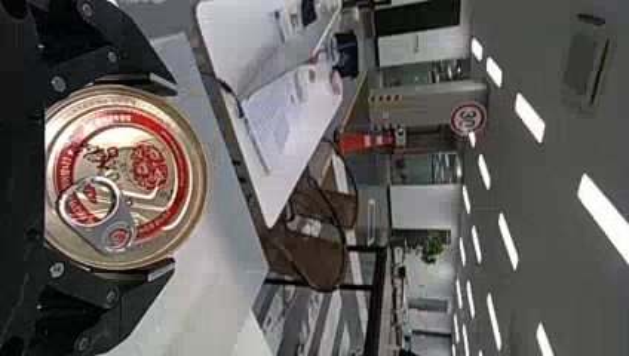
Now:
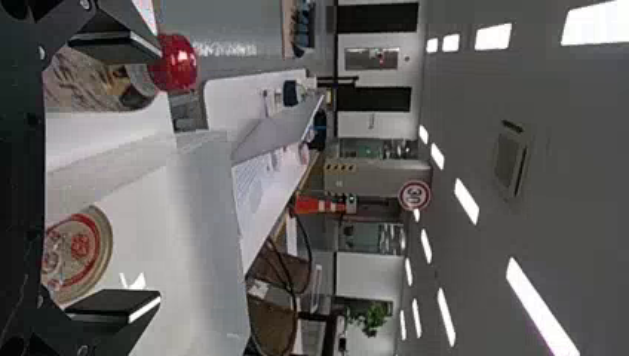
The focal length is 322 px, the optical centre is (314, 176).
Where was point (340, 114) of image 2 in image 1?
[381, 41]
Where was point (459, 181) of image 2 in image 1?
[520, 97]
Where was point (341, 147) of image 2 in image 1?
[385, 77]
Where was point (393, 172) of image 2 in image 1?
[443, 96]
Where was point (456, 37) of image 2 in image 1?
out of view
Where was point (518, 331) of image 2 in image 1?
[590, 251]
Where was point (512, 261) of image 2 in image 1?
[585, 178]
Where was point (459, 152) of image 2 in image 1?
[520, 63]
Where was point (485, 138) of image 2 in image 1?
[553, 41]
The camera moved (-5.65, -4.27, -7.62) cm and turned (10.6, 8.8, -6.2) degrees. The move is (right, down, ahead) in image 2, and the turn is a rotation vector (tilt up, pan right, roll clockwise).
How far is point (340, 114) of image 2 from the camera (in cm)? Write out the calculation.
Match in image 1: (381, 41)
Lens distortion: small
Corrected for the turn = (381, 41) rotated by (-10.6, -8.8, 6.2) degrees = (338, 113)
Disparity in x = 338 − 340 = -2 px, too small to triangulate
Depth by eye ≈ 1077.6 cm
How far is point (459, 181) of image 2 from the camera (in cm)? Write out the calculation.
Match in image 1: (520, 97)
Lens distortion: small
Corrected for the turn = (520, 97) rotated by (-10.6, -8.8, 6.2) degrees = (456, 180)
Disparity in x = 456 − 459 = -3 px, too small to triangulate
Depth by eye ≈ 568.0 cm
